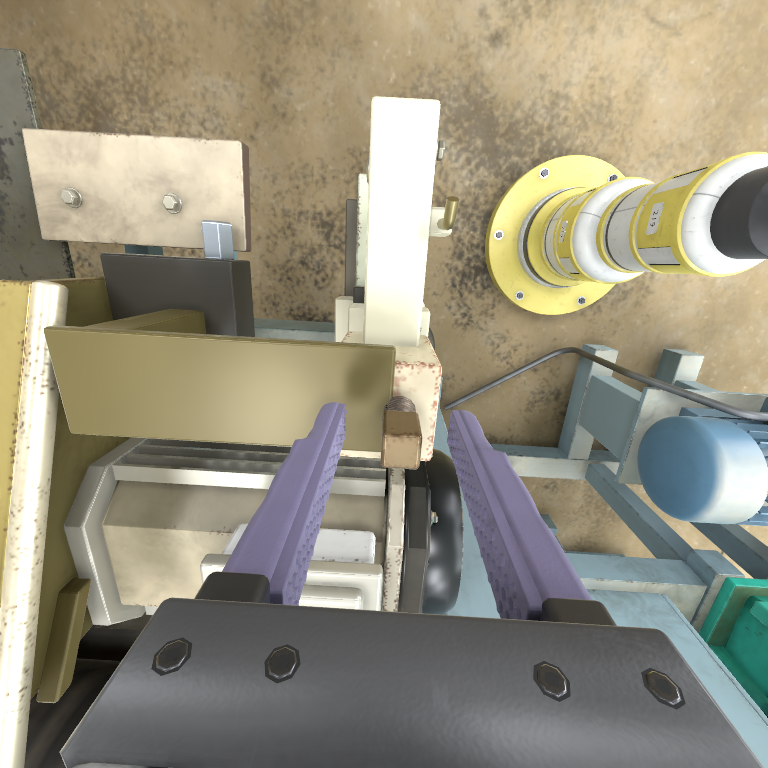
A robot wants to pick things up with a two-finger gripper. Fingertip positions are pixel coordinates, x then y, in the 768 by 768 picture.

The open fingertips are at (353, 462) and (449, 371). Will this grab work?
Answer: Yes

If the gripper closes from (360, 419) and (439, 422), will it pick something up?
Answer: Yes

